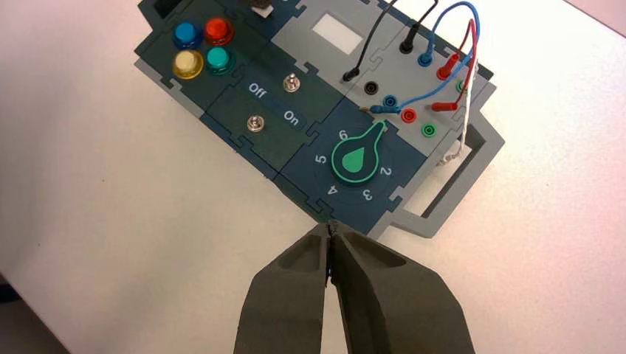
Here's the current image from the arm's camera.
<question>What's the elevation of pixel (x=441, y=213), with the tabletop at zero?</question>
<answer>84 mm.</answer>
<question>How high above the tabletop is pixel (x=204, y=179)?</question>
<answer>0 mm.</answer>
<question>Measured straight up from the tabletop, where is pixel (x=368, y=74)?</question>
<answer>84 mm.</answer>
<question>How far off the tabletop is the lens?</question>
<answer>375 mm.</answer>
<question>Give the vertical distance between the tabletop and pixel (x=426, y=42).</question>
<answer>84 mm.</answer>
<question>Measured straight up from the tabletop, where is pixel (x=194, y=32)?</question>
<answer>90 mm.</answer>
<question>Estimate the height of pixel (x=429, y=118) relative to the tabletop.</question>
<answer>85 mm.</answer>
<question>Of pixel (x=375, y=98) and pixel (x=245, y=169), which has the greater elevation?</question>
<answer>Pixel (x=375, y=98).</answer>
